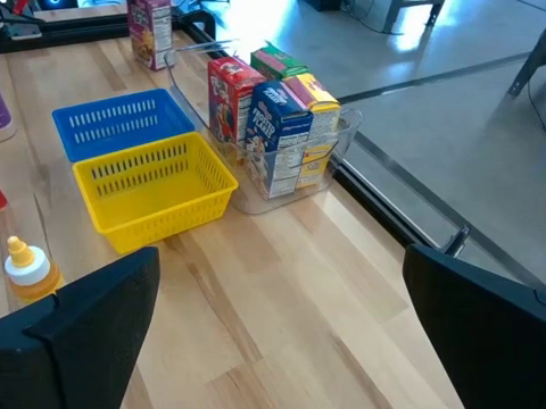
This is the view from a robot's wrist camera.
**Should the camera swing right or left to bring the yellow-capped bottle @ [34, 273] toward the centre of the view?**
left

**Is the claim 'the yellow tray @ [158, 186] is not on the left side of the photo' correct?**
no

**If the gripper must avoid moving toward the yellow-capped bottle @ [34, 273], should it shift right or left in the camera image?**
right

